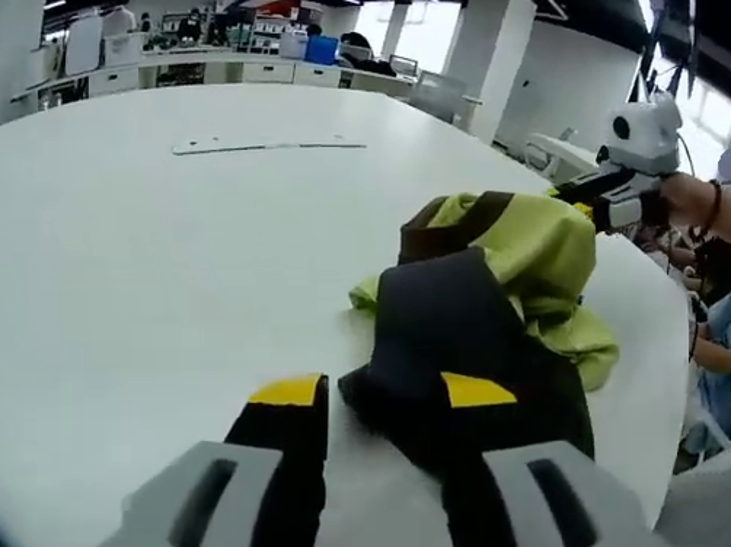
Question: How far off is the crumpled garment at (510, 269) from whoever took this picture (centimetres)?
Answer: Roughly 15 cm.

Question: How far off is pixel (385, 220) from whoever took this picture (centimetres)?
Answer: Roughly 29 cm.

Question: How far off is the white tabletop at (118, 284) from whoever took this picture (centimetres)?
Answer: Roughly 16 cm.

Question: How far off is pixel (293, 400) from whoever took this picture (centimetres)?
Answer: Roughly 9 cm.

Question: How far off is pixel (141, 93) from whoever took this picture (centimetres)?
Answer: Roughly 55 cm.

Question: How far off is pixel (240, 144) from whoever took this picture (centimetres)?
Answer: Roughly 36 cm.

